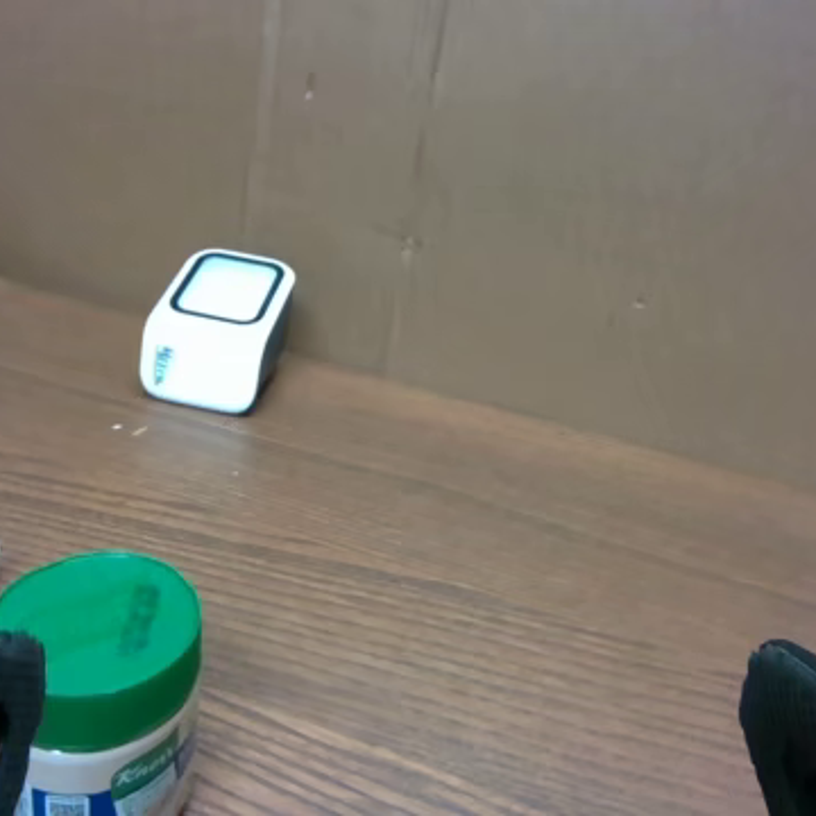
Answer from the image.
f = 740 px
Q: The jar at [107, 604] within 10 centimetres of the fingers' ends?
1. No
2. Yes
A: 1
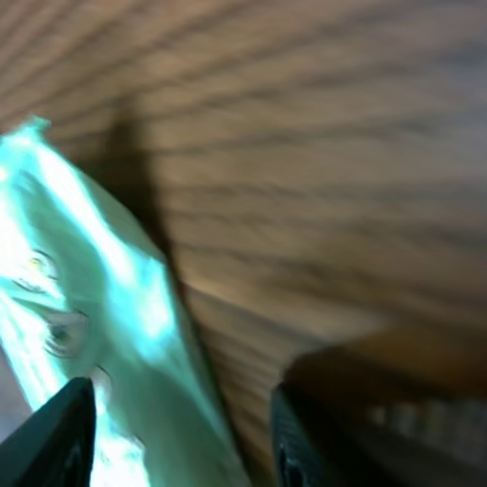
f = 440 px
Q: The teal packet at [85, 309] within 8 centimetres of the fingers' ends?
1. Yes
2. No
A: 1
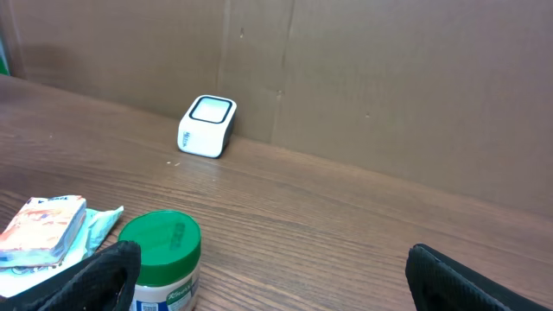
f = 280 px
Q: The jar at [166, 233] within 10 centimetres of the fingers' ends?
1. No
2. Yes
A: 1
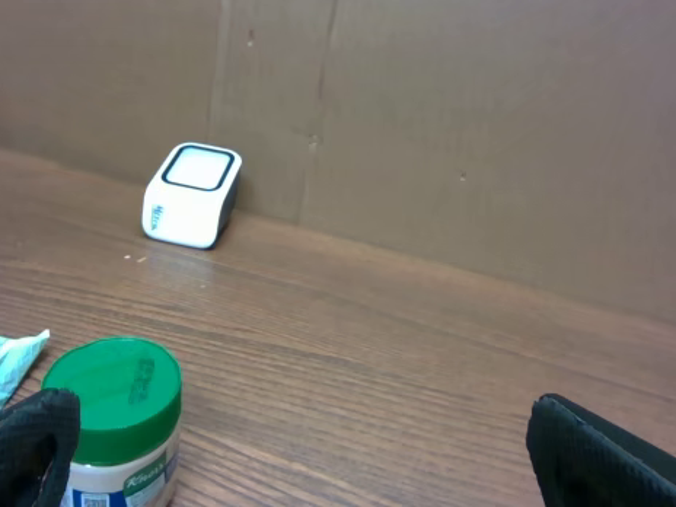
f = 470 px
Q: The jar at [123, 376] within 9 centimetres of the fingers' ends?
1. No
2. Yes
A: 1
